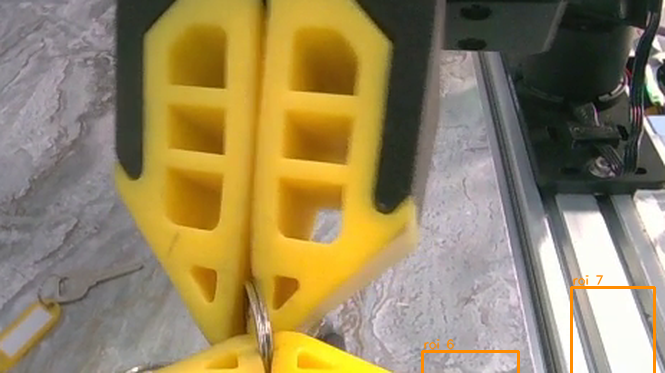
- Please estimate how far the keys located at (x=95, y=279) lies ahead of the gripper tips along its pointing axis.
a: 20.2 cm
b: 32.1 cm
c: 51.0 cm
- a
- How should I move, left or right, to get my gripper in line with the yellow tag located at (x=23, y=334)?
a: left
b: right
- a
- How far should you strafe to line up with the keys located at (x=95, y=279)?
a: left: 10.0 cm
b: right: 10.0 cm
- a
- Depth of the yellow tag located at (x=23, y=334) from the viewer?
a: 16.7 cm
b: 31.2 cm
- b
